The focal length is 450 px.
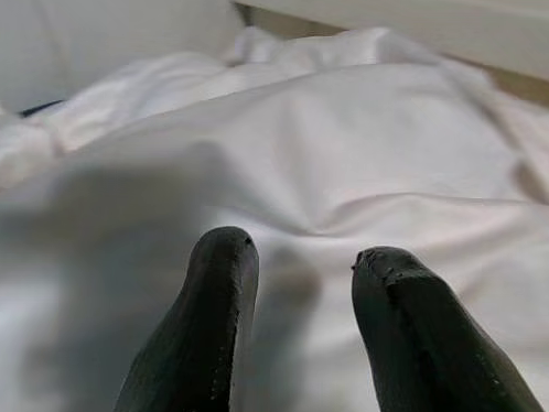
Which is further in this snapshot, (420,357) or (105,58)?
(105,58)

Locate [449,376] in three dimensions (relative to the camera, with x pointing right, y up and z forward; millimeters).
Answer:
(24, -23, 61)

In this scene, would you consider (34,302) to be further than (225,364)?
Yes

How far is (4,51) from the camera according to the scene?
8.49 inches

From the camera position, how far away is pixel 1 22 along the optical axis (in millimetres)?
212

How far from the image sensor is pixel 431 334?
6.7 centimetres

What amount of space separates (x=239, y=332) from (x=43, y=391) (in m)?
0.071

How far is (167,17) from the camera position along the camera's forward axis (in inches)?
11.67

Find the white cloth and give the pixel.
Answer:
[358, 158]

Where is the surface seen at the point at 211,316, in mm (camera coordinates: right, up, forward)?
(-10, -17, 69)

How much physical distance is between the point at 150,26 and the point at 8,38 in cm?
9.3

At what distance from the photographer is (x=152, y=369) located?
6.1 cm

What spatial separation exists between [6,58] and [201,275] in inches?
7.90

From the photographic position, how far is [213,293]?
0.238 ft

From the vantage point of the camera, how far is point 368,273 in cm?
8.9

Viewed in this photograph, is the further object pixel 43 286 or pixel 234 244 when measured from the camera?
pixel 43 286

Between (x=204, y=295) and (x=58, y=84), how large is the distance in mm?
219

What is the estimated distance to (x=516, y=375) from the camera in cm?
6.3
